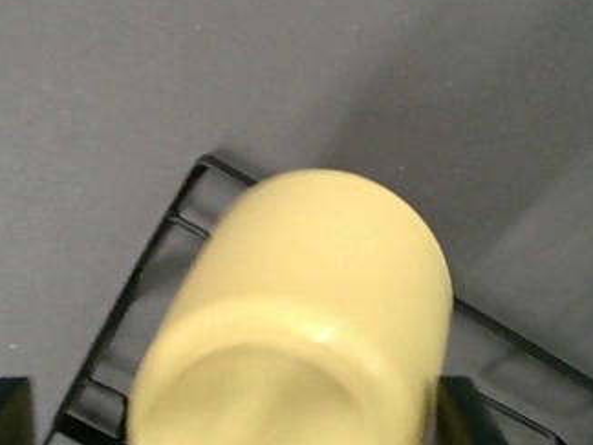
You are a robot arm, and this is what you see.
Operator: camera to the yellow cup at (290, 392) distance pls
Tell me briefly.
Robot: From where the picture was taken, the yellow cup at (290, 392) is about 143 mm away.
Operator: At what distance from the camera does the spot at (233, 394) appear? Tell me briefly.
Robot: Relative to the camera, the spot at (233, 394) sits at a depth of 144 mm.
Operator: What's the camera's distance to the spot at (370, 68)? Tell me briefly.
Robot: The range from the camera to the spot at (370, 68) is 267 mm.
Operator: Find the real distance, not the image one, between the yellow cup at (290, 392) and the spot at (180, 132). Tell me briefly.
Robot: The 3D distance between the yellow cup at (290, 392) and the spot at (180, 132) comes to 153 mm.
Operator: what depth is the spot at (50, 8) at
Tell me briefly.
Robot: Along the camera's viewing axis, the spot at (50, 8) is 258 mm out.
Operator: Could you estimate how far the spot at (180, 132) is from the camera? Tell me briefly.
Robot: From the lens, the spot at (180, 132) is about 272 mm away.
